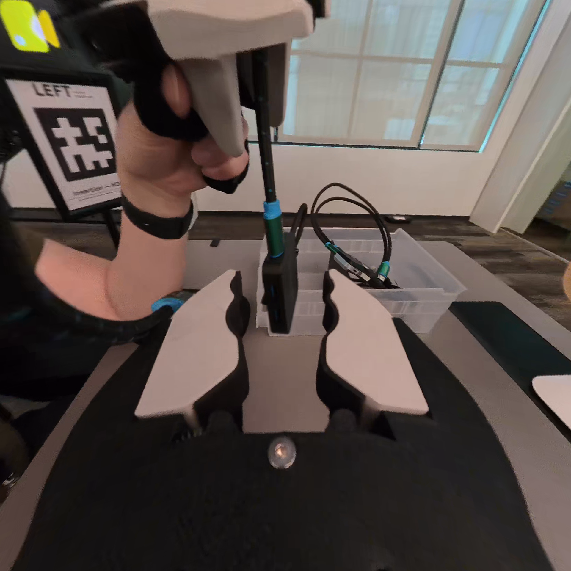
which is deeper point [141, 537] or point [6, 411]
[A] point [141, 537]
[B] point [6, 411]
Answer: B
Give the depth of point [548, 259] relative to the camera.
[A] 2.2 m
[B] 3.4 m
Answer: A
How far from the camera would you say point [20, 181] is?
[A] 1.7 m
[B] 2.4 m
Answer: B
Depth reading at point [549, 151]?
[A] 5.3 m
[B] 2.4 m
Answer: B
is point [398, 207] further away than 1 m from cam
[A] Yes
[B] No
Answer: A
Depth reading at point [550, 264]?
[A] 3.3 m
[B] 2.2 m
[C] 5.2 m
Answer: B
